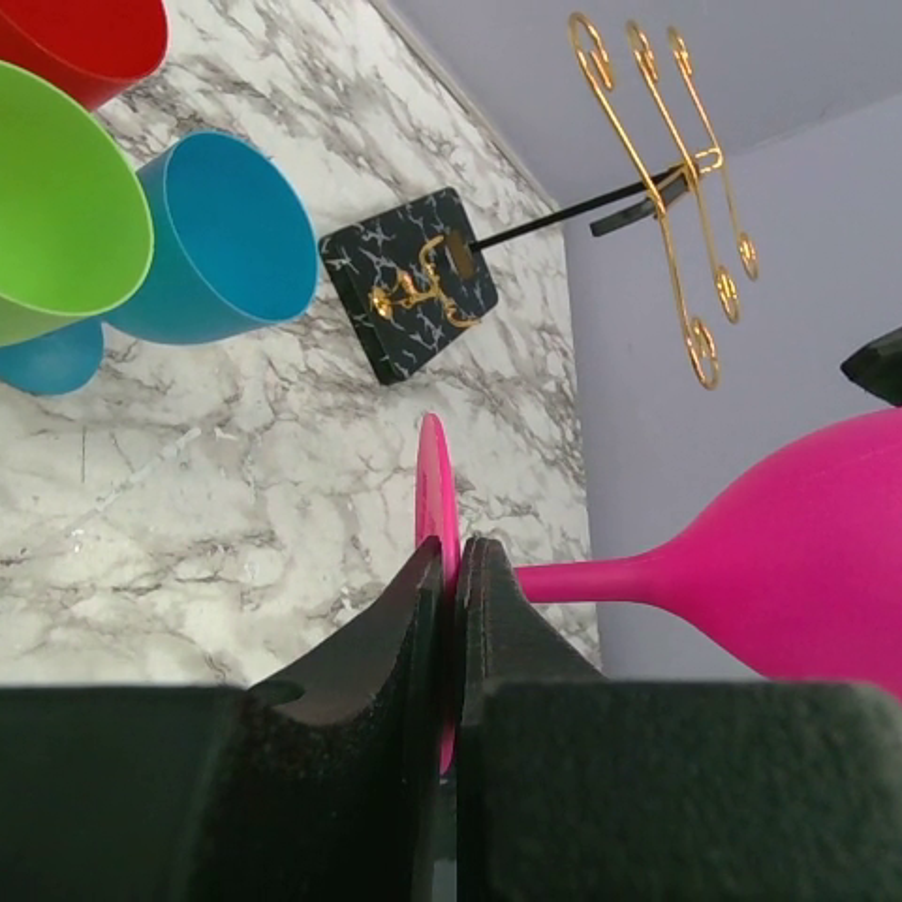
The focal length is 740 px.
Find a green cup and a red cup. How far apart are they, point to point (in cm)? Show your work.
Green cup: at (19, 215), depth: about 27.9 cm
Red cup: at (94, 47), depth: about 29.3 cm
Offset in the image plane: about 7.5 cm
Depth offset = 29.3 - 27.9 = 1.4 cm
Distance = sqrt(offset in the image plane^2 + depth offset^2) = sqrt(7.5^2 + 1.4^2) = 7.6 cm
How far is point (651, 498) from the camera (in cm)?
100.7
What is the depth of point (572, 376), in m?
1.07
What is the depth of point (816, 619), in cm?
16.3
